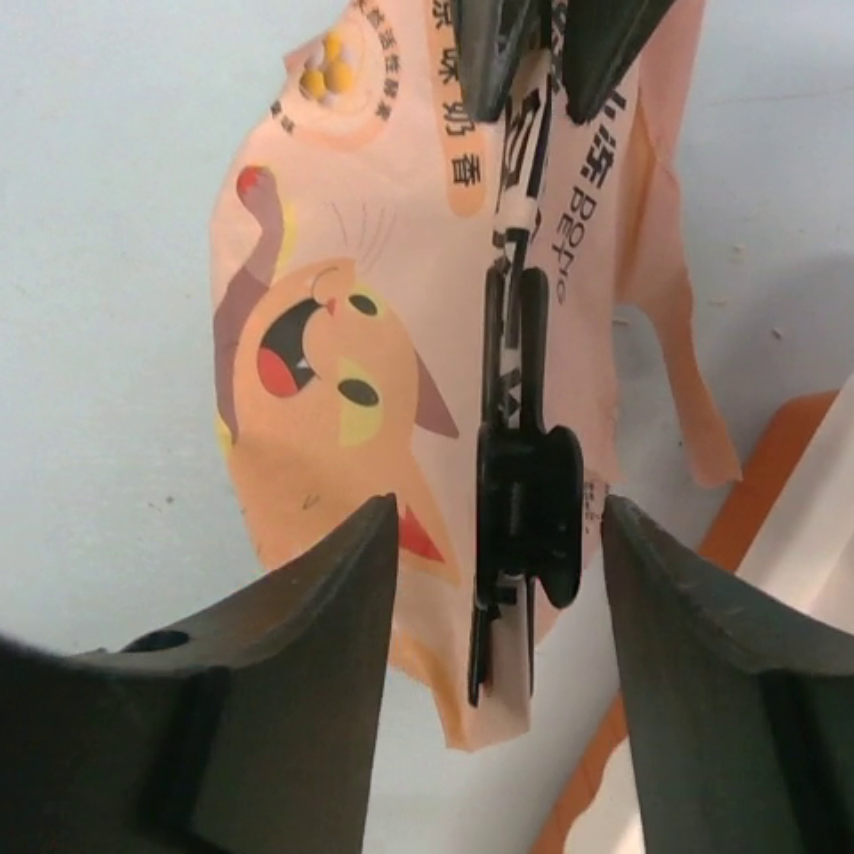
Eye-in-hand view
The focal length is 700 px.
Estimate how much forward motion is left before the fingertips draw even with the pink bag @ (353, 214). Roughly 0.082 meters.
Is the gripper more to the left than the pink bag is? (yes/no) No.
